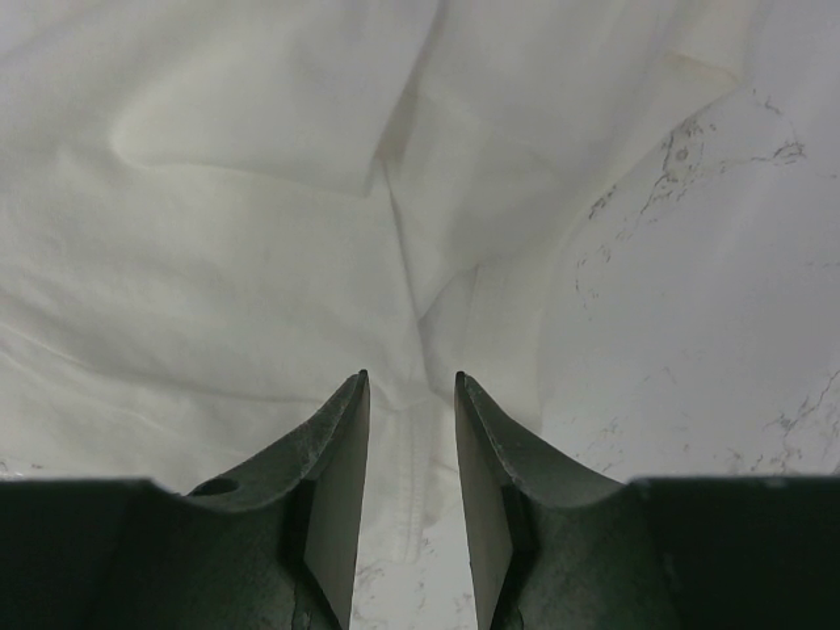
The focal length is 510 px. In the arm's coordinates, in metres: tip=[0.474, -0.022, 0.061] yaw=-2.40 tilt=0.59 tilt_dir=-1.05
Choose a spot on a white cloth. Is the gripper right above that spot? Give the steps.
White cloth: pixel (250, 187)
Spot straight below the gripper: (394, 339)
Gap right in the image ~ -0.047 m
Gap up in the image ~ 0.055 m
Image right, in the arm's axes = (cos(yaw), sin(yaw)) = (cos(-2.40), sin(-2.40)) = (-0.737, -0.675)
Image up, in the arm's axes = (-sin(yaw), cos(yaw)) = (0.675, -0.737)
Move = gap right * image right + gap up * image up = -0.047 * (-0.737, -0.675) + 0.055 * (0.675, -0.737) = (0.072, -0.009) m
Goal = tip + move = (0.474, -0.022) + (0.072, -0.009) = (0.546, -0.031) m
Length of the move = sqrt(0.072**2 + (-0.009)**2) = 0.073 m
Lined up (within 0.02 m)? 0.073 >= 0.02, so no
